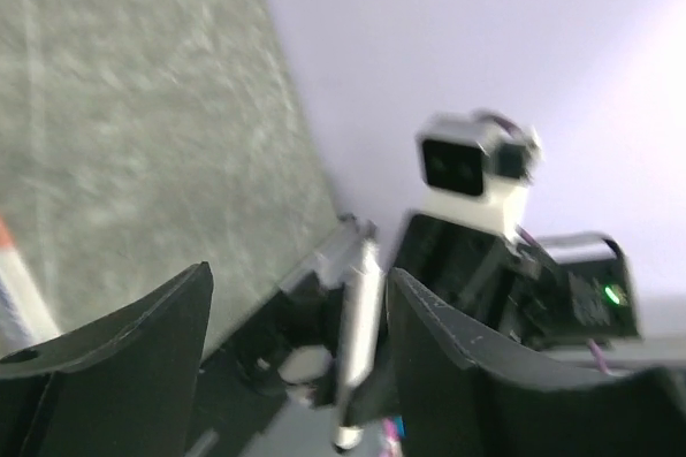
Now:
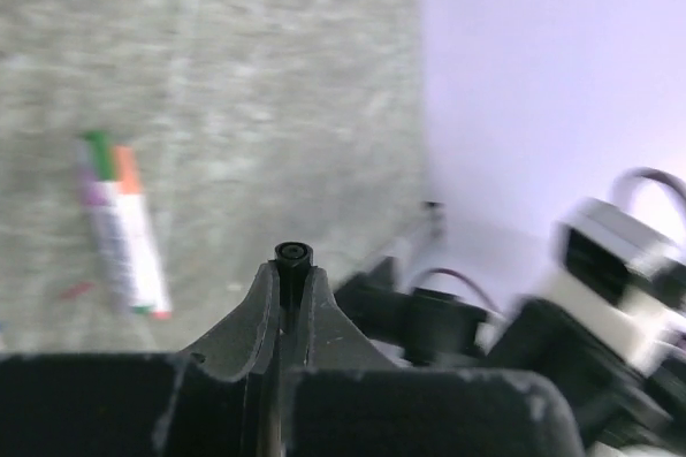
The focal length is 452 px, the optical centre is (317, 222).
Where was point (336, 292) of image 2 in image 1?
[256, 312]
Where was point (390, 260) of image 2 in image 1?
[315, 274]
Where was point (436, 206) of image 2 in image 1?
[355, 218]
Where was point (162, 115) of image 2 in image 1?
[29, 178]
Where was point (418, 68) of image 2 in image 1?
[297, 99]
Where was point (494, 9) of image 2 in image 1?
[347, 35]
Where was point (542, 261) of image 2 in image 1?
hidden
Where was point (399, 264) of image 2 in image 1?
[324, 275]
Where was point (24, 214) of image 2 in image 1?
out of view
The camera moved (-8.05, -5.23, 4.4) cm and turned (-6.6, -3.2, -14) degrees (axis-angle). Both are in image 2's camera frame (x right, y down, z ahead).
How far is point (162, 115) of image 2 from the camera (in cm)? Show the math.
In image 1: (29, 178)
Lens distortion: small
With the camera's turn undone = (29, 178) rotated by (6.6, 3.2, 14) degrees = (81, 62)
Shift in x = 81 - 162 = -81 px
Pixels from centre = 81 - 317 = -236 px
Depth = (focal length · move right - pixels from centre · move ahead) / shift = (452 · (-8.05) - (-236) · 4.4) / (-81) = (-3638.6 - (-1038.4)) / (-81) = -2600.2 / (-81) = 32.1 cm
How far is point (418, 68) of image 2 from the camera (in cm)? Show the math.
In image 1: (297, 99)
Lens distortion: small
With the camera's turn undone = (297, 99) rotated by (6.6, 3.2, 14) degrees = (360, 43)
Shift in x = 360 - 418 = -58 px
Pixels from centre = 360 - 317 = 43 px
Depth = (focal length · move right - pixels from centre · move ahead) / shift = (452 · (-8.05) - 43 · 4.4) / (-58) = (-3638.6 - 189.2) / (-58) = -3827.8 / (-58) = 66.0 cm
